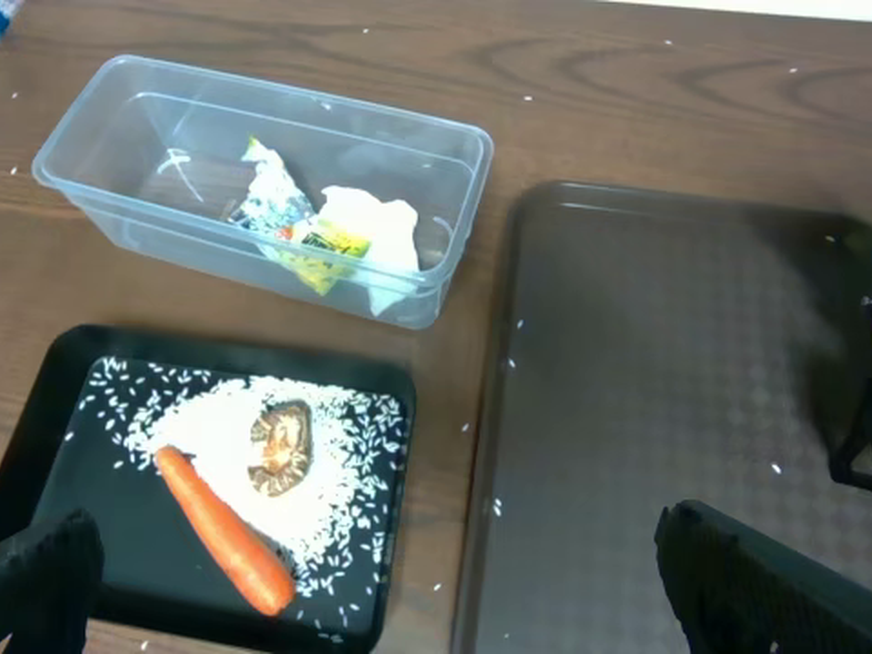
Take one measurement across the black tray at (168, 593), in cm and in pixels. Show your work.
True size: about 27.0 cm
Edge pixels: (3, 460), (399, 516)
Size in pixels = sqrt((399 - 3)^2 + (516 - 460)^2) = 400 px
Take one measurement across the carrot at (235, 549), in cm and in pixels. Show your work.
True size: about 12.9 cm
Edge pixels: (158, 466), (286, 605)
Size in pixels = sqrt((286 - 158)^2 + (605 - 466)^2) = 189 px
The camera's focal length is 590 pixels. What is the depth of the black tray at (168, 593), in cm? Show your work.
Depth = focal length * true size / size in pixels = 590 * 27.0 / 400 = 39.8 cm
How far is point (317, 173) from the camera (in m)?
0.505
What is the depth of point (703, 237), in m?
0.471
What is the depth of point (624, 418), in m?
0.414
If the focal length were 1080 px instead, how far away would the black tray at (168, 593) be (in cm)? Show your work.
Depth = focal length * true size / size in pixels = 1080 * 27.0 / 400 = 72.9 cm
